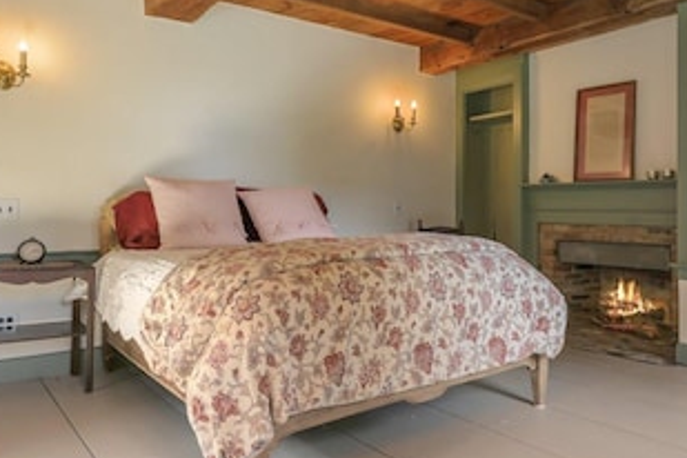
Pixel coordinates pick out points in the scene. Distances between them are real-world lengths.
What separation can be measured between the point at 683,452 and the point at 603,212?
7.70ft

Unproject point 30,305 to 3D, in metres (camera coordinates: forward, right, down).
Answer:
(3.70, -1.75, 0.44)

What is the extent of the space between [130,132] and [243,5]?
123 centimetres

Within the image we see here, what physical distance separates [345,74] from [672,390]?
3318 millimetres

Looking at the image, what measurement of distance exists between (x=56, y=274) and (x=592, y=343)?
11.0 feet

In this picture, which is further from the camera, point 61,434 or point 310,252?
point 61,434

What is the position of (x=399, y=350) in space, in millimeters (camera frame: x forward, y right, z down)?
(2279, 232, 467)

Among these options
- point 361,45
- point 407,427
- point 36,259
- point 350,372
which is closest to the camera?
point 350,372

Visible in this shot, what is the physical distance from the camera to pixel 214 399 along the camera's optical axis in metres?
1.90

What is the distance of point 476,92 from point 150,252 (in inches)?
136

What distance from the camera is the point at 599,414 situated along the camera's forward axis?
8.66ft

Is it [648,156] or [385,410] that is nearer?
[385,410]

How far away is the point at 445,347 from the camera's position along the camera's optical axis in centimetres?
241

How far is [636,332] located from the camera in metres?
4.27

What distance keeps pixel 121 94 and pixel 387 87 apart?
6.95 ft

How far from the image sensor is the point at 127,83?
3988 millimetres

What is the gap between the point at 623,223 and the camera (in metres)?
4.06

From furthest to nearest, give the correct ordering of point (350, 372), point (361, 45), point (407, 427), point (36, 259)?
point (361, 45), point (36, 259), point (407, 427), point (350, 372)

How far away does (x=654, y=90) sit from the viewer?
12.6 feet

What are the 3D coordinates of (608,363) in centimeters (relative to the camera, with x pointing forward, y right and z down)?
(351, 168, 85)

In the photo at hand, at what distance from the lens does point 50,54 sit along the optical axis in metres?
3.76

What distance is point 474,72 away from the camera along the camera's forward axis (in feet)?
17.0

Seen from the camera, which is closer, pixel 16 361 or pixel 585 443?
pixel 585 443
